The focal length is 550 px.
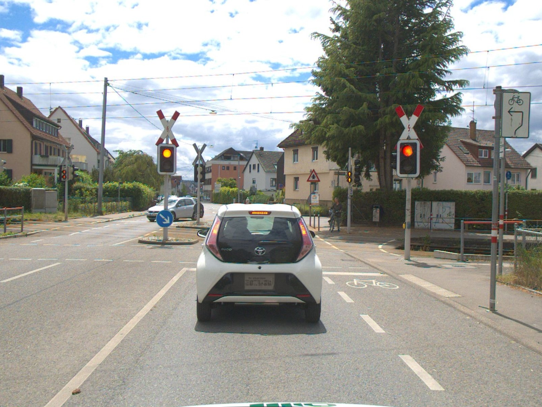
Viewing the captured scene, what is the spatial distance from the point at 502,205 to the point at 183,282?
2168 centimetres

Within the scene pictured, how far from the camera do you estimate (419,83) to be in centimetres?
2590

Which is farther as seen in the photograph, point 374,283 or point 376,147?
point 376,147

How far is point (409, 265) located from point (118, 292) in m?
7.73

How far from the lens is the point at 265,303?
7.00 meters

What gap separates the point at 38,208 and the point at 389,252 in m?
24.7

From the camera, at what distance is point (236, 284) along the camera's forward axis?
6.67 m

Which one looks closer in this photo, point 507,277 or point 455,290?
point 455,290

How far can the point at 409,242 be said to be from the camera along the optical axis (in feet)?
77.9

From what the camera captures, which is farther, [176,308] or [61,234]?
[61,234]

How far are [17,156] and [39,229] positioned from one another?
33.4 metres

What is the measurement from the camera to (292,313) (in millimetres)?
7193

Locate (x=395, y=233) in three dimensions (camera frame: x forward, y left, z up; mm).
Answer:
(26505, -5992, -1399)

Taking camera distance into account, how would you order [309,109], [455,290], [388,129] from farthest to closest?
[309,109] > [388,129] > [455,290]

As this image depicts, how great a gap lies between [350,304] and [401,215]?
2205 cm

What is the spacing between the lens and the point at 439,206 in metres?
28.3

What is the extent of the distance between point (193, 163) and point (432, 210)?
528 inches

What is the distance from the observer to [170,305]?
7994 mm

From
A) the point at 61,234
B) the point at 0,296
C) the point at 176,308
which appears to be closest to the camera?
the point at 176,308

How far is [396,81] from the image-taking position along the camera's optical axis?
88.2 ft

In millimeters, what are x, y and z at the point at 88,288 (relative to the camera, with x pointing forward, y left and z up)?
(9412, 3140, -1388)

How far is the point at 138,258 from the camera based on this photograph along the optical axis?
14157 mm

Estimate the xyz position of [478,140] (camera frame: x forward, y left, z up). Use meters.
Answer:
(64.75, -24.50, 7.03)
